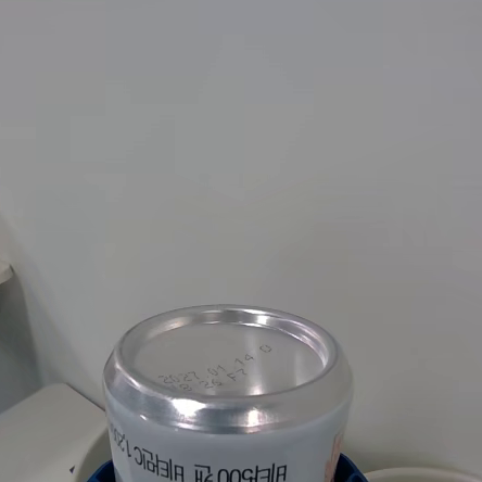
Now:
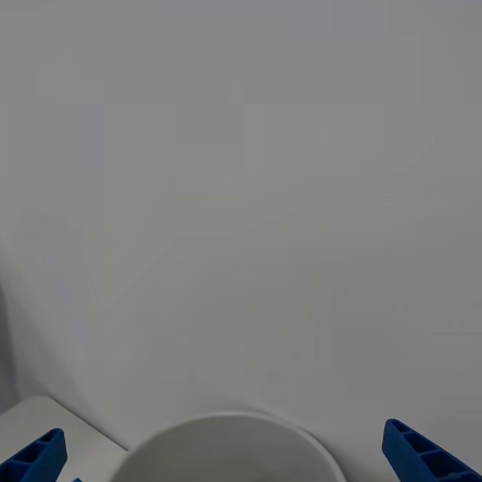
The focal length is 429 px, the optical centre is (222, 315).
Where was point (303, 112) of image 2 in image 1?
[245, 87]
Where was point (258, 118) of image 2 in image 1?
[210, 97]
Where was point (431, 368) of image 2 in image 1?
[377, 319]
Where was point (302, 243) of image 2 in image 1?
[258, 210]
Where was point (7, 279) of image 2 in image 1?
[23, 271]
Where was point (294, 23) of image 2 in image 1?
[229, 8]
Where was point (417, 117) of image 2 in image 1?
[335, 82]
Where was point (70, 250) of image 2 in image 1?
[72, 237]
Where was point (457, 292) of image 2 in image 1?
[388, 242]
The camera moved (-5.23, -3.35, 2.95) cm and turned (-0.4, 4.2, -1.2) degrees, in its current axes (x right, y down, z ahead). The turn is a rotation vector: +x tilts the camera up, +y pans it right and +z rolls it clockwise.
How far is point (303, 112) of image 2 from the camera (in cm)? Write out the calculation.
In image 1: (245, 87)
Lens distortion: small
Corrected for the turn = (245, 87) rotated by (0.4, -4.2, 1.2) degrees = (218, 84)
Disparity in x = 218 - 303 = -85 px
Pixels from centre = 218 - 222 = -4 px
Depth = (focal length * move right - pixels from centre * move ahead) / disparity = (429 * (-5.23) - (-4) * 2.95) / (-85) = (-2243.67 - (-11.8)) / (-85) = -2231.87 / (-85) = 26.3 cm
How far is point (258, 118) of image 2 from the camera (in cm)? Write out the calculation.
In image 1: (210, 97)
Lens distortion: small
Corrected for the turn = (210, 97) rotated by (0.4, -4.2, 1.2) degrees = (183, 92)
Disparity in x = 183 - 258 = -75 px
Pixels from centre = 183 - 222 = -39 px
Depth = (focal length * move right - pixels from centre * move ahead) / disparity = (429 * (-5.23) - (-39) * 2.95) / (-75) = (-2243.67 - (-115.05)) / (-75) = -2128.62 / (-75) = 28.4 cm
